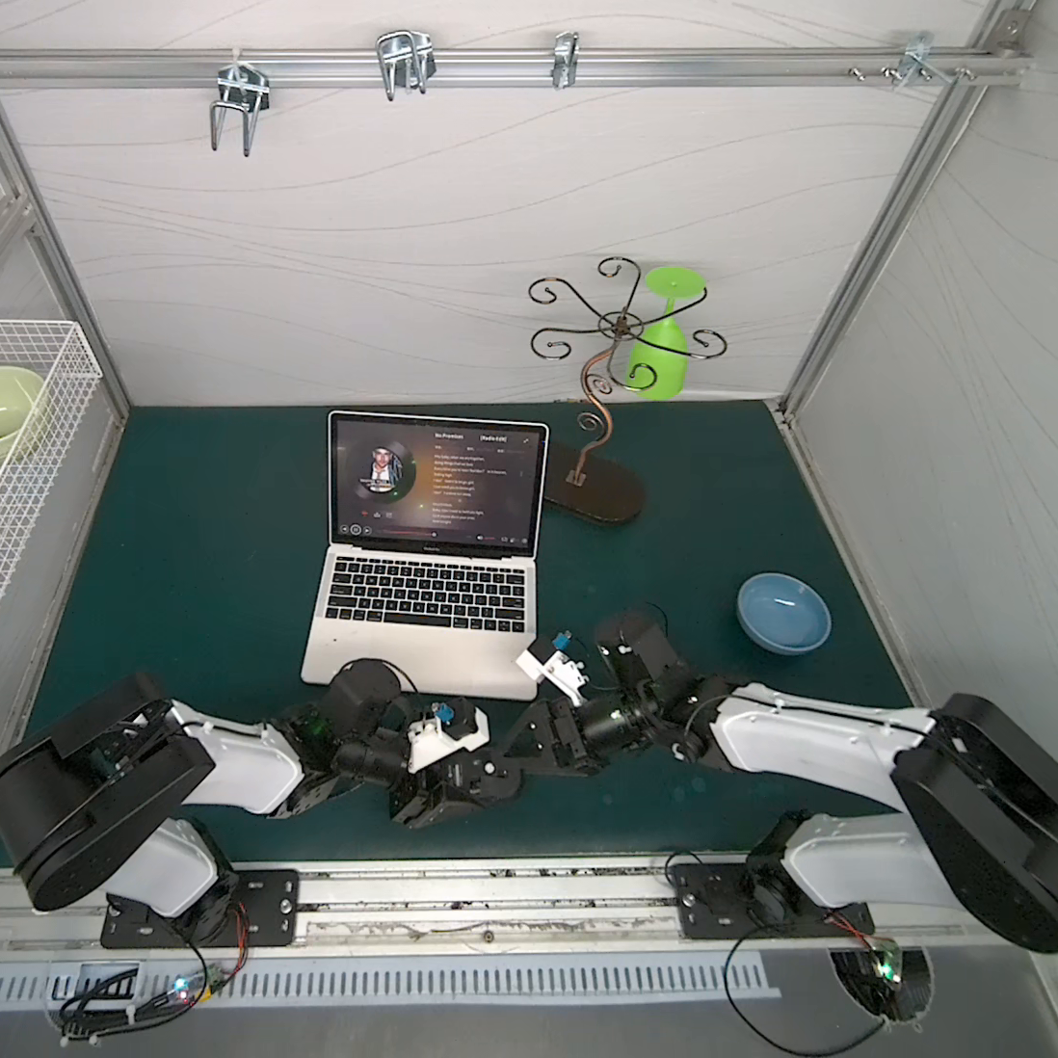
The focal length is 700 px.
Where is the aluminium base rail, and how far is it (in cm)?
(612, 914), 75.3 cm
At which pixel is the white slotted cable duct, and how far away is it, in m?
(462, 983), 0.716 m
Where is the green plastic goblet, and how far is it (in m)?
(660, 352), 0.862 m
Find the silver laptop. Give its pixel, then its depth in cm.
(435, 548), 103.4 cm
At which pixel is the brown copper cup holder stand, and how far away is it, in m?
(583, 480), 1.116 m
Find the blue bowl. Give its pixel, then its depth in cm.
(783, 613), 97.5 cm
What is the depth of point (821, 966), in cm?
72.6
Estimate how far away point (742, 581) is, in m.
0.975
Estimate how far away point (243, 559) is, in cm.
103.8
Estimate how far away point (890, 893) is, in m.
0.554
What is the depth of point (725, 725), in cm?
61.9
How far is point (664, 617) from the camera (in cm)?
75.6
